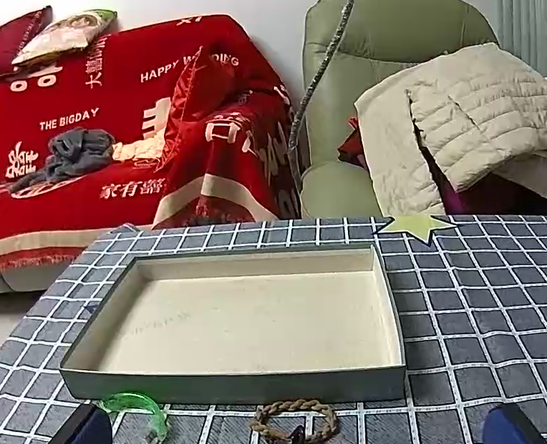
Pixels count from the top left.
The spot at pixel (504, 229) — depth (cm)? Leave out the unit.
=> 58.1
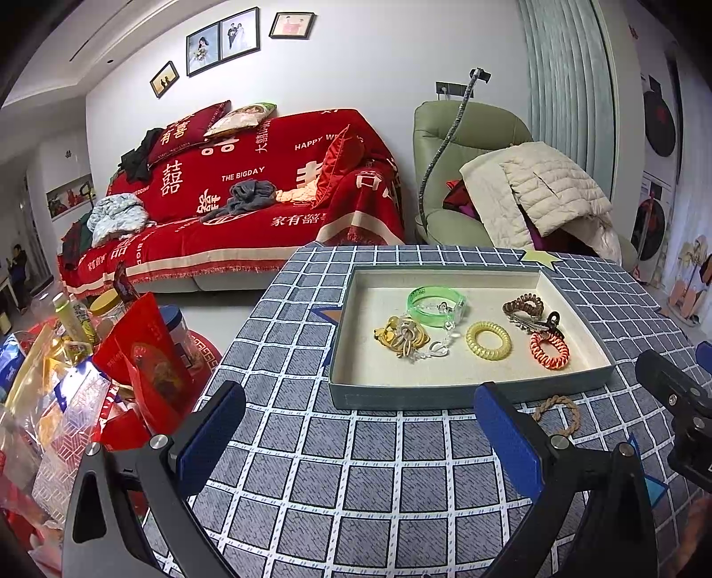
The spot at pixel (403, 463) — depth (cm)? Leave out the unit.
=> 18.3
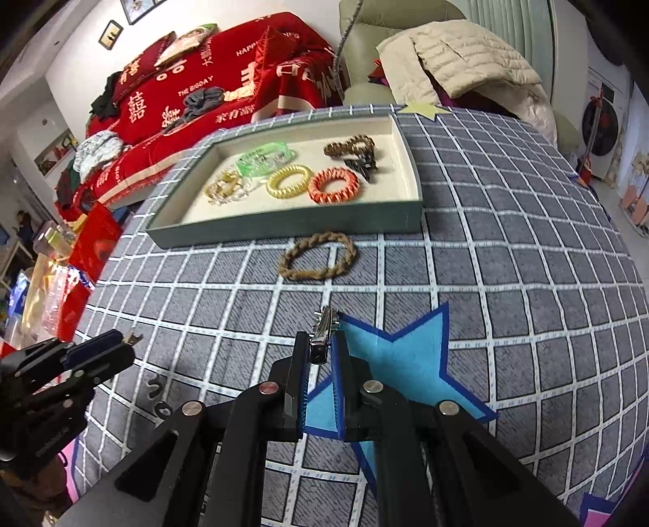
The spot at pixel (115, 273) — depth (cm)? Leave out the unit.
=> 26.8
